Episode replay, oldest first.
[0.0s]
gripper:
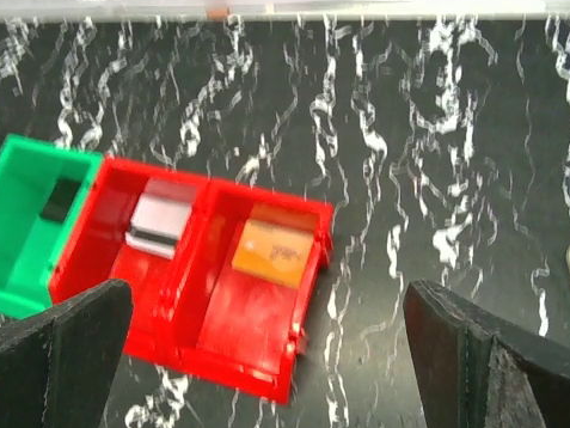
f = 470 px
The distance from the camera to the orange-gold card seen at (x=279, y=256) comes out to 48.5 centimeters.
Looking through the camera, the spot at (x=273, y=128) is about 55.4 centimeters away.
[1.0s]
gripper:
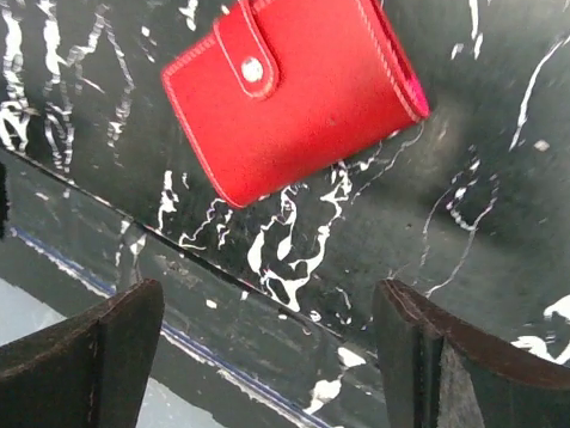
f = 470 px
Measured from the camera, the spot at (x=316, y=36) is 18.4 centimeters away.
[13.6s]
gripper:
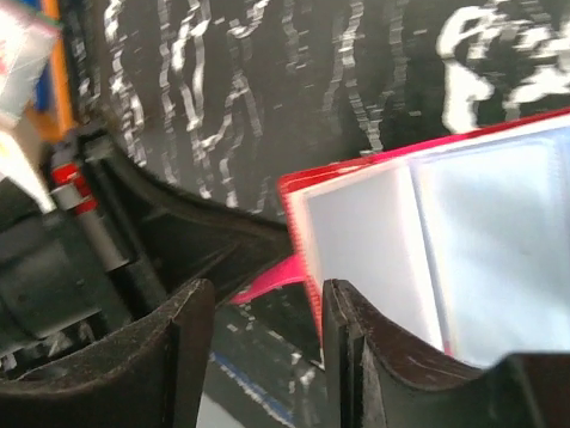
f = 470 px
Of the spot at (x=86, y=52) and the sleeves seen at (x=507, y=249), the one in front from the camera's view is the sleeves seen at (x=507, y=249).
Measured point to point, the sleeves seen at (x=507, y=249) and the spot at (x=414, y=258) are 4.6 centimeters apart.
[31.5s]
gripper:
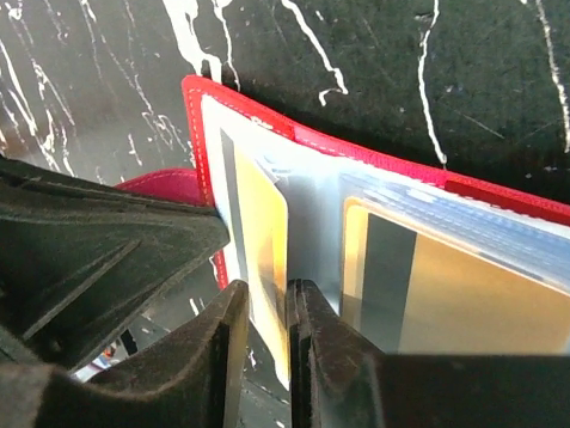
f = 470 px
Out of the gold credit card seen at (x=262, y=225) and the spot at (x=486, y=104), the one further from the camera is the gold credit card seen at (x=262, y=225).
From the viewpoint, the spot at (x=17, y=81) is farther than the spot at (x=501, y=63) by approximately 20.5 centimeters.
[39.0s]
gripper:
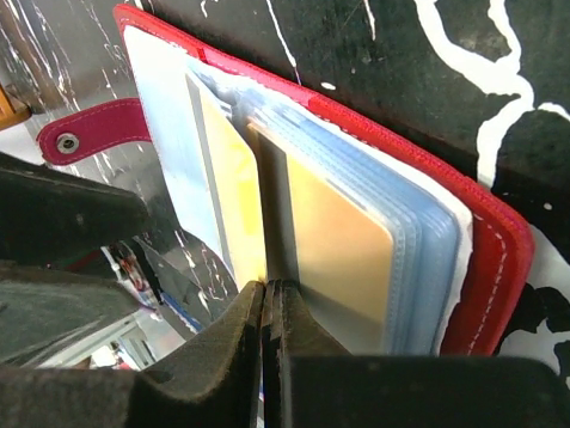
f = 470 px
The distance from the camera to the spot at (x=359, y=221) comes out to 9.5 centimeters.
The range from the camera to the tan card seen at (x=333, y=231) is 10.7 centimeters.
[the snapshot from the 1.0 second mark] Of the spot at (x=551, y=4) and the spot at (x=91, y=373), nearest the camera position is the spot at (x=91, y=373).
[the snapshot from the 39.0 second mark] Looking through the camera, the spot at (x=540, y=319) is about 8.7 centimeters away.
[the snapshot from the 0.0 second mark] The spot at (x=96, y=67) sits 63.2 centimeters from the camera.
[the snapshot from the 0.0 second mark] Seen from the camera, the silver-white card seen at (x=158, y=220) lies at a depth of 51.8 centimeters.
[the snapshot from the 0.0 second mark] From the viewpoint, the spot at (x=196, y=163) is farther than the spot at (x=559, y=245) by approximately 10.1 centimeters.
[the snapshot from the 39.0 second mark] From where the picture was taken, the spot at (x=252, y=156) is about 12.2 centimeters away.
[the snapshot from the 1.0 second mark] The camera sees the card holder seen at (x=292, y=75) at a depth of 19.3 centimeters.
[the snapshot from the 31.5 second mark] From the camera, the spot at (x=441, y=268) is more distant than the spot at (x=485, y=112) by 2.3 centimeters.
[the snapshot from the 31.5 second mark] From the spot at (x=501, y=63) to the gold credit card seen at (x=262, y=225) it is 9.0 centimeters.
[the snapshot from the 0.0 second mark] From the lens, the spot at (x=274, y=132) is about 55.1 centimeters away.
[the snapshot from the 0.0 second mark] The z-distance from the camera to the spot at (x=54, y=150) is 49.5 centimeters.
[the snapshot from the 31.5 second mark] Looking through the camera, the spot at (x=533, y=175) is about 9.9 centimeters away.
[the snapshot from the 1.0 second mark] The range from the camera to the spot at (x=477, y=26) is 17.9 centimeters.
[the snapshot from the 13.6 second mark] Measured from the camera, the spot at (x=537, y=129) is 17.2 centimeters away.
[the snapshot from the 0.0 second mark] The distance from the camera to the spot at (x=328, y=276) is 47.9 centimeters.
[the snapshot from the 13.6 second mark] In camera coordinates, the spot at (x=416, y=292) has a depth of 23.1 centimeters.
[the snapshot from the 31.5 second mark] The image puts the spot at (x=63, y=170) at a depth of 31.3 centimeters.
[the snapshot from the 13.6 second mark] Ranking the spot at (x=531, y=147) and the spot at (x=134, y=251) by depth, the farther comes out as the spot at (x=134, y=251).
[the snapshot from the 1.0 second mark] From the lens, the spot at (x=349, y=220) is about 23.1 centimeters away.
